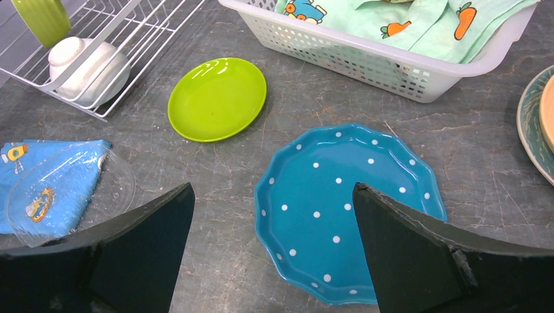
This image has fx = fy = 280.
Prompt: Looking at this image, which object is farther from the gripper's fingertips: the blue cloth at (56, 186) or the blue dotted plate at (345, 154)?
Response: blue cloth

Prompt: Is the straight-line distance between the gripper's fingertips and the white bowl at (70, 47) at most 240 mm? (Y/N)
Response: N

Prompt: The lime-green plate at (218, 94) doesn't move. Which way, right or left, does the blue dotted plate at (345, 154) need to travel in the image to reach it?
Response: left

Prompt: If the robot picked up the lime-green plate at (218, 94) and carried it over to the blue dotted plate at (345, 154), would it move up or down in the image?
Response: down

